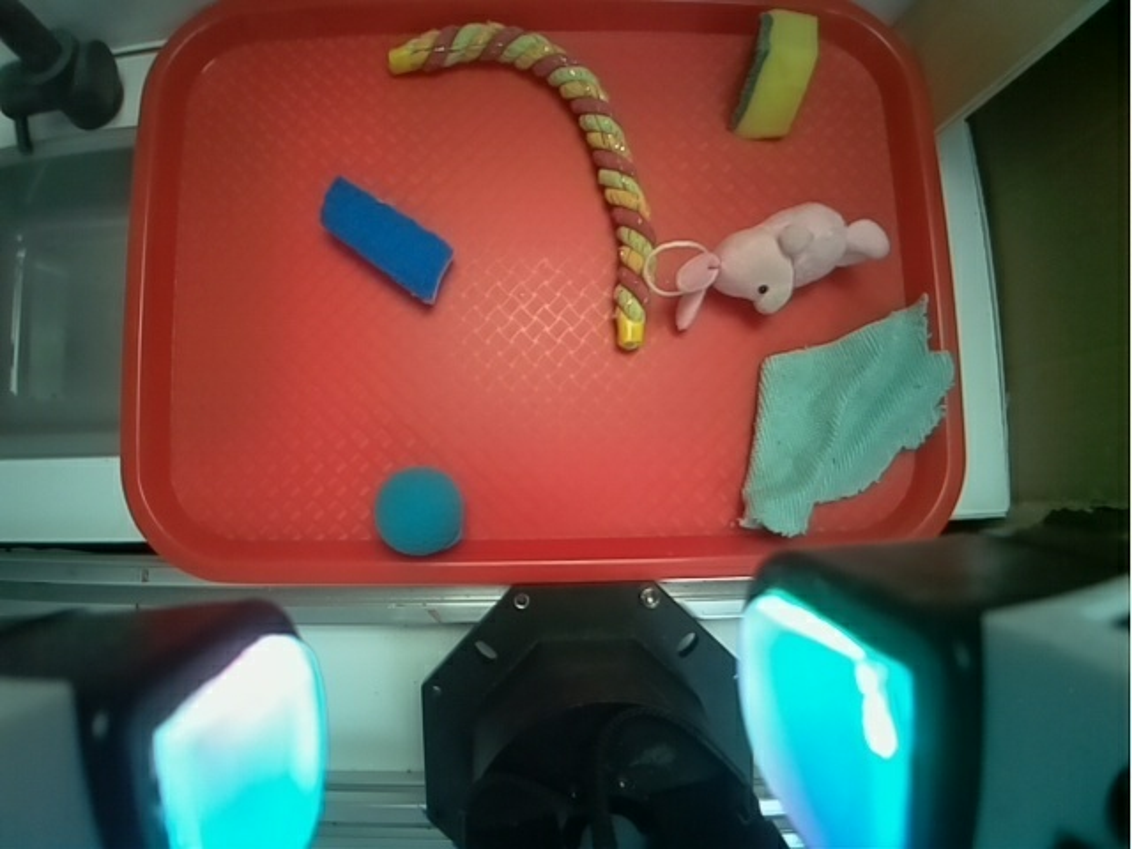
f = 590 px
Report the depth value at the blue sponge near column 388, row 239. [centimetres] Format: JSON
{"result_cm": 27.1}
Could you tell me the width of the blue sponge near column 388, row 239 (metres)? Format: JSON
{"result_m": 0.029}
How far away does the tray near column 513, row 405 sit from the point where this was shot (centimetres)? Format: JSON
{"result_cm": 28.3}
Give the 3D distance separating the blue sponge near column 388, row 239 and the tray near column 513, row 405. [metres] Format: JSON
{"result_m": 0.098}
